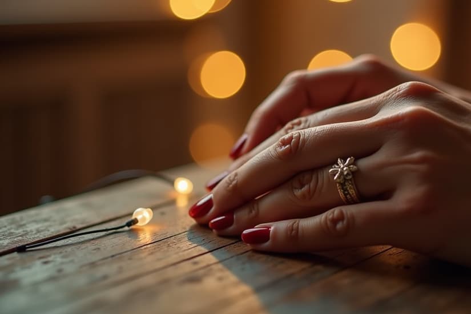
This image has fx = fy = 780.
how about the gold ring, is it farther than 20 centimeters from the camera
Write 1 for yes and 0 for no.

1

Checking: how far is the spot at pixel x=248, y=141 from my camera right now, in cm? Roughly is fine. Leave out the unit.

43

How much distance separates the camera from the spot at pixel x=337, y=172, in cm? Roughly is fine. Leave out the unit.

33

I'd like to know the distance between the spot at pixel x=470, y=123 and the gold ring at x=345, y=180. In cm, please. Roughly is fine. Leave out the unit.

6

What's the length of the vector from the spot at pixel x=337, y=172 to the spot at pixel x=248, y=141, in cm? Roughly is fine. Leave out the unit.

11

